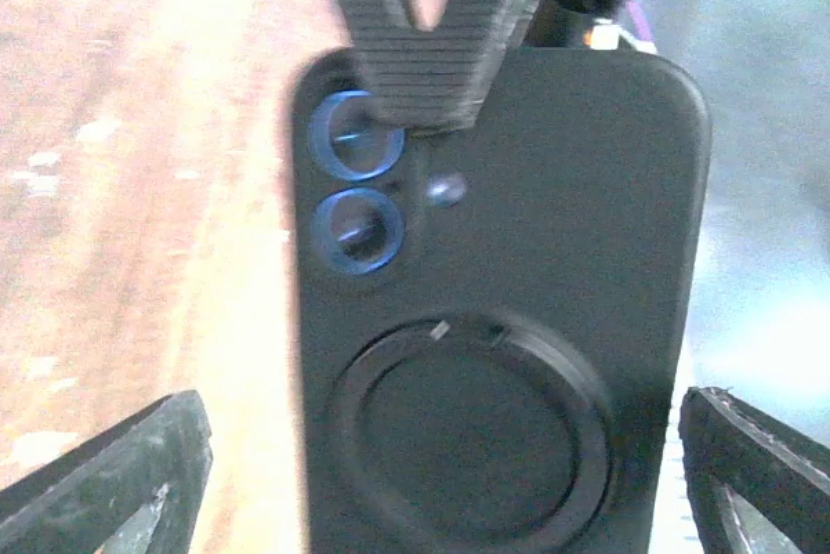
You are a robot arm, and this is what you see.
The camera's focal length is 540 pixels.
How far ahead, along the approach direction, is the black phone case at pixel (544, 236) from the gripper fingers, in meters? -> ~0.010 meters
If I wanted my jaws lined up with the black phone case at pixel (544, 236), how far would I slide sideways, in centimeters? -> 1.7 centimeters to the right
